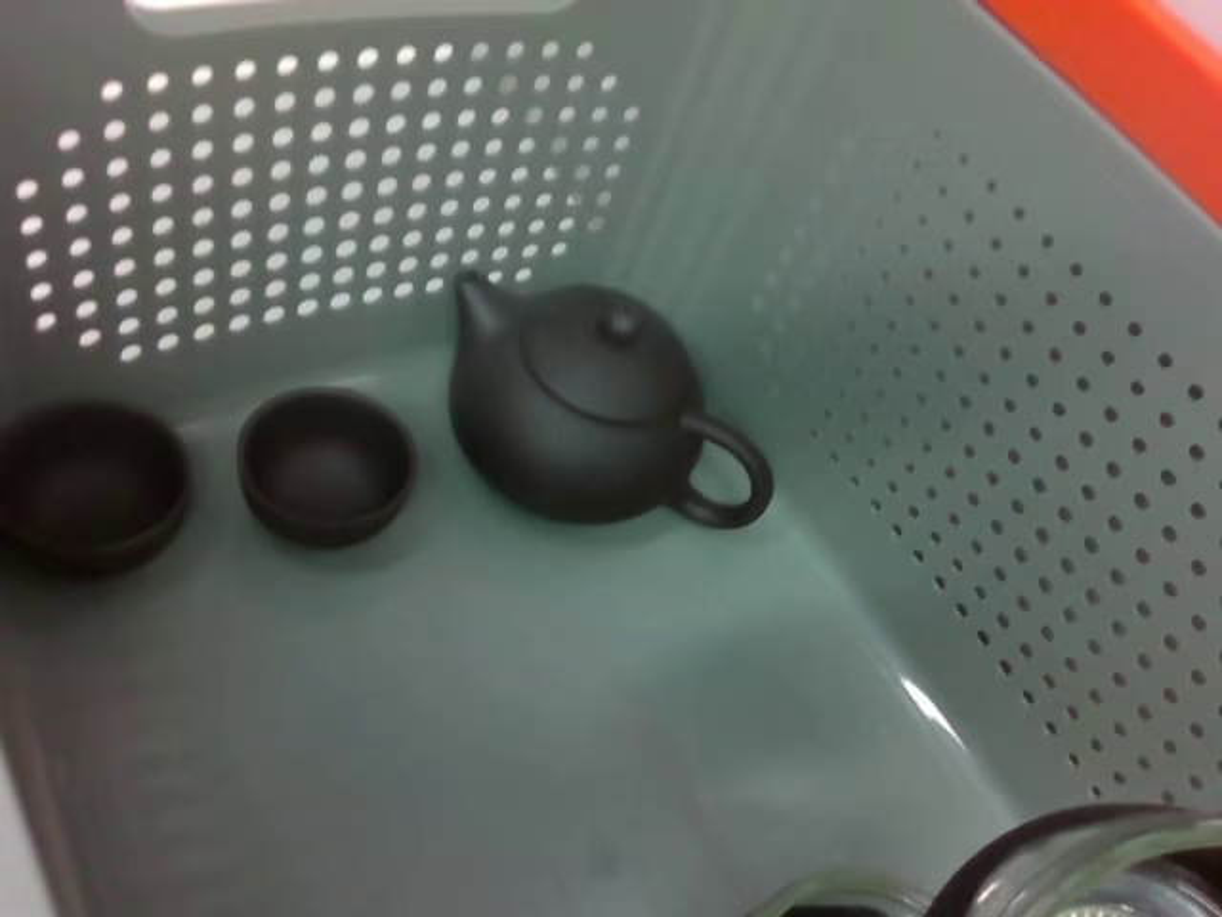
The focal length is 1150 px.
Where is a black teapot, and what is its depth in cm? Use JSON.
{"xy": [579, 419], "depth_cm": 33.5}
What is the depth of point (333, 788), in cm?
29.6
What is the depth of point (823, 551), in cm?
38.0
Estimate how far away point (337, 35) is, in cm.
27.3
